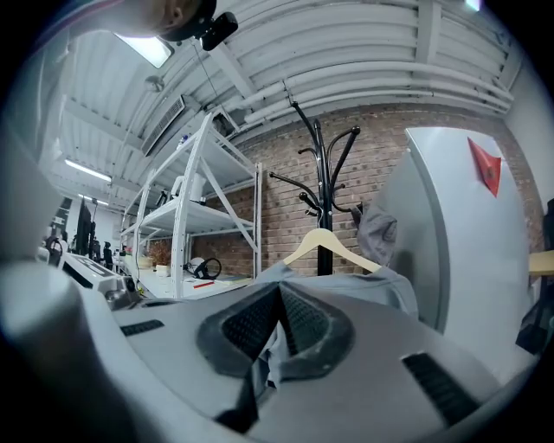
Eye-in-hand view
**Question:** So how far away from us is the rack at (322, 172) in this picture?
**Answer:** 429 millimetres

**Question:** I need the actual distance from pixel (223, 173) to the rack at (322, 172), not the on-screen one.
**Answer:** 913 millimetres

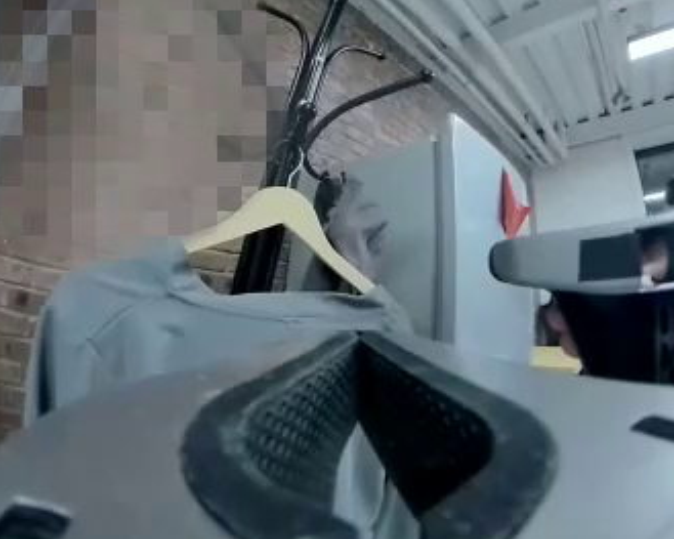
**Question:** So how far away from us is pixel (343, 35) in this picture?
**Answer:** 1160 millimetres

**Question:** I need the actual distance from pixel (480, 85) to pixel (343, 35), not the on-screen one.
**Answer:** 1159 millimetres

